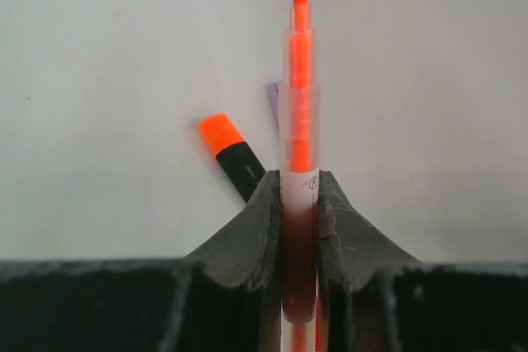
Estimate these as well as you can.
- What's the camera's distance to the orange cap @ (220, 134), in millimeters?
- 340 mm
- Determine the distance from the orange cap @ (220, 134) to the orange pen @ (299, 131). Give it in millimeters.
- 237 mm
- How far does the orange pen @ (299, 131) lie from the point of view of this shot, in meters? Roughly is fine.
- 0.11 m
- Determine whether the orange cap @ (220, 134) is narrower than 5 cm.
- yes
